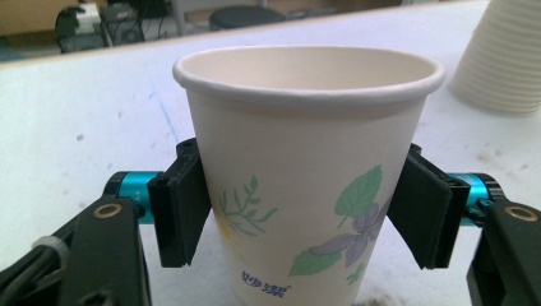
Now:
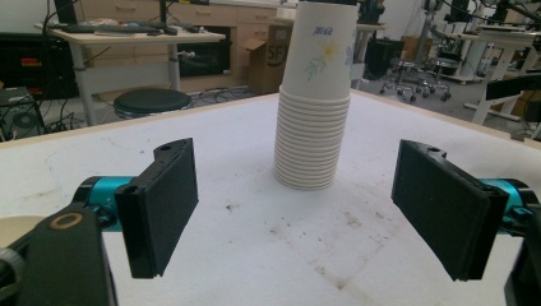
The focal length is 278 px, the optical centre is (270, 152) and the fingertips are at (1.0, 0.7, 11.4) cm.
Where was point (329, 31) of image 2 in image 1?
out of view
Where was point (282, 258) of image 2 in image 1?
[507, 190]
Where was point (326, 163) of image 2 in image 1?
out of view
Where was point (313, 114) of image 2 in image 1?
out of view
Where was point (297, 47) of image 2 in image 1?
out of view
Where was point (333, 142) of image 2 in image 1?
out of view
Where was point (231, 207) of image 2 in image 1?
[416, 124]
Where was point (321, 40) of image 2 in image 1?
out of view
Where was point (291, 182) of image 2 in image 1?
[484, 104]
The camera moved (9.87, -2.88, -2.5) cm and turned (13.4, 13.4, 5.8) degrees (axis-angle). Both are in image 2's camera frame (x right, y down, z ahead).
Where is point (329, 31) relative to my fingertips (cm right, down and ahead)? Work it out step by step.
Same point in image 1: out of view, so can't triangulate
Depth ≈ 23.0 cm
Right of the camera = (x - centre x) * depth / focal length = (329 - 270) * 23.0 / 278 = 4.9 cm
Down from the camera = (y - centre y) * depth / focal length = (31 - 152) * 23.0 / 278 = -10.0 cm
Offset = (right, down, depth) - fingertips = (4.9, -10.0, 23.0) - (1.0, 0.7, 11.4) = (3.9, -10.7, 11.6) cm
Between the fingers? no
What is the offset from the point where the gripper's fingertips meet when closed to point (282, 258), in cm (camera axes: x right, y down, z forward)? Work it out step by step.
Same point in image 1: (507, 190)
Lens distortion: small
Corrected for the turn = (507, 190) rotated by (-13.4, -13.4, -5.8) degrees = (425, 229)
Disparity in x = 425 - 282 = 143 px
Pixels from centre = 425 - 270 = 155 px
Depth = (focal length * move right - pixels from centre * move ahead) / disparity = (278 * 9.87 - 155 * (-2.5)) / 143 = (2743.86 - (-387.5)) / 143 = 3131.36 / 143 = 21.9 cm
Right of the camera = (x - centre x) * depth / focal length = (282 - 270) * 21.9 / 278 = 0.9 cm
Down from the camera = (y - centre y) * depth / focal length = (258 - 152) * 21.9 / 278 = 8.4 cm
Offset = (right, down, depth) - fingertips = (0.9, 8.4, 21.9) - (1.0, 0.7, 11.4) = (-0.1, 7.7, 10.5) cm
Between the fingers? no
